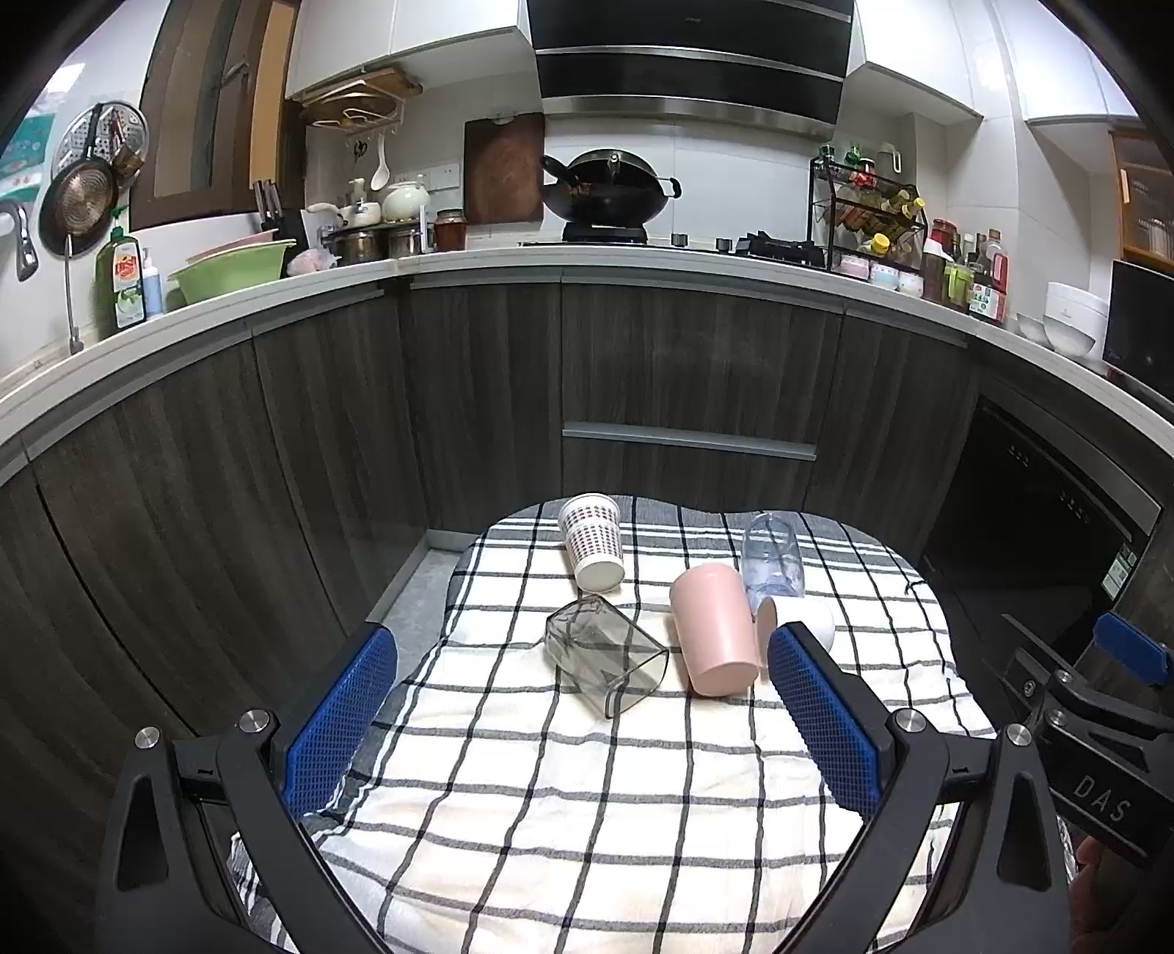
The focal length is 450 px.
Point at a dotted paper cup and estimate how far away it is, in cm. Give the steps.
Location: (588, 518)
Endpoints: (566, 546), (620, 540)
Apparent size = sqrt((620 - 566)^2 + (546 - 540)^2) = 54 px
True size ≈ 5.8 cm
Depth = focal length * true size / apparent size = 450 * 5.8 / 54 = 48.3 cm
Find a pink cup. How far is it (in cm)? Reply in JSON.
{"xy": [711, 610], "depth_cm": 36.7}
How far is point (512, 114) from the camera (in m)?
1.04
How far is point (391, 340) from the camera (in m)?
0.91
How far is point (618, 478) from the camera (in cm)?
104.8
